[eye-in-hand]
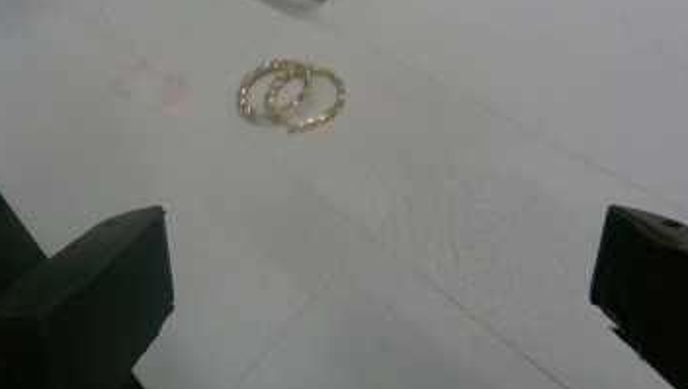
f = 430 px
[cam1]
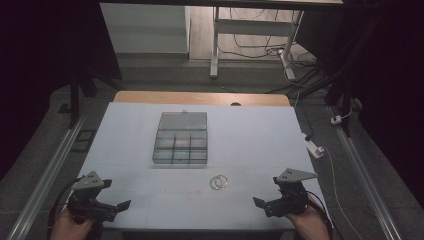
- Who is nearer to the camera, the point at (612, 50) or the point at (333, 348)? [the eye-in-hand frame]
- the point at (333, 348)
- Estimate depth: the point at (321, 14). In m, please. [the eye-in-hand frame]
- 0.269m
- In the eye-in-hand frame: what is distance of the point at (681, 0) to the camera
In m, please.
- 0.238m
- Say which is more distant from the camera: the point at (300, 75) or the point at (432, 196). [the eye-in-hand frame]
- the point at (300, 75)
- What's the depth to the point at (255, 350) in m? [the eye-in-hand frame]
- 0.174m
